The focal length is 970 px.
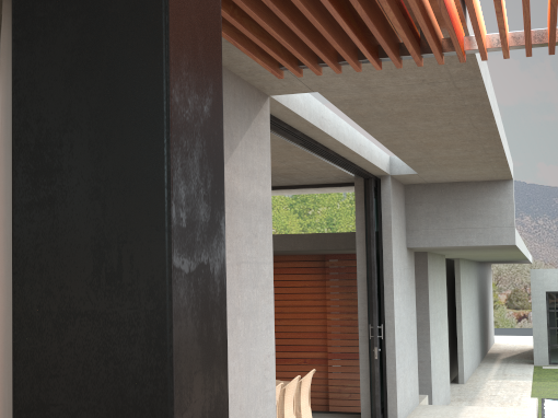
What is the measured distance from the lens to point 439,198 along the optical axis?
46.7 ft

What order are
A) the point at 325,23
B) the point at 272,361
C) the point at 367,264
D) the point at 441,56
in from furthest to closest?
the point at 367,264, the point at 272,361, the point at 441,56, the point at 325,23

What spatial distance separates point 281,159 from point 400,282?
3474mm

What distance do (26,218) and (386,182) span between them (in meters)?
12.4

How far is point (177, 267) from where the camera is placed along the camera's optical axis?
2.16 feet

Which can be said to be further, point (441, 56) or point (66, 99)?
point (441, 56)

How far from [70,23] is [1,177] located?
150 inches

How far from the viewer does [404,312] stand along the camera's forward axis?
13777 millimetres

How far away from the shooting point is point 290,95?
25.4 ft

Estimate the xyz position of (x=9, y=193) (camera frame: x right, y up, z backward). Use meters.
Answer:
(-1.23, 0.07, -4.33)

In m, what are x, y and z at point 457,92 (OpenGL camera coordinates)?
(1.30, 0.85, -7.25)

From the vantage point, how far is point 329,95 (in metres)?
7.20

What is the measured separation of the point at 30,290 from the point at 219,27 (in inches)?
10.2

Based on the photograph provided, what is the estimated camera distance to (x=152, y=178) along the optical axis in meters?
0.66

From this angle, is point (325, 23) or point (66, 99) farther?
point (325, 23)

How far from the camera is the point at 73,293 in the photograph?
0.67 m

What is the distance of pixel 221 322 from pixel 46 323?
0.14 m

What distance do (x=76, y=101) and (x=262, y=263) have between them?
20.0 feet

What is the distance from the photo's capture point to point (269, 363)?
6.85 m

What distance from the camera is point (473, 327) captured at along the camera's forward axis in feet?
89.4

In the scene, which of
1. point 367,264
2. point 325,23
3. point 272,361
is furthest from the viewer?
point 367,264

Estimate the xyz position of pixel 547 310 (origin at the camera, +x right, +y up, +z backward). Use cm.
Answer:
(773, -293, -2903)

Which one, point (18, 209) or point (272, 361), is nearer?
point (18, 209)
